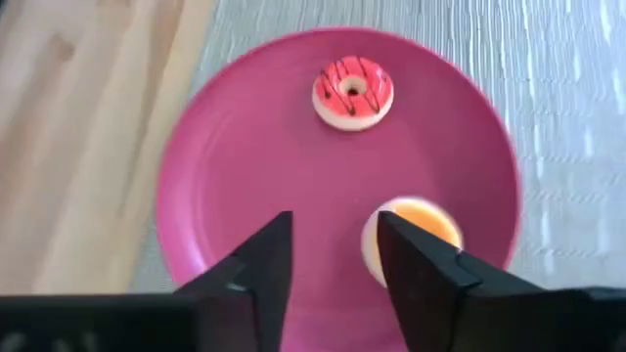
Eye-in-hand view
Tell me the distance from the viewpoint to point x=590, y=239. Give it in cm. Just the number.
Answer: 17.1
Estimate the camera's range to point x=352, y=250. Give it in cm. Just the number.
Answer: 18.1
Point x=518, y=98 vs point x=495, y=134: is the first one nearer the camera?
Answer: no
How far are point x=352, y=250 and point x=530, y=163 from each other in cm? Just the number.
Answer: 11.8
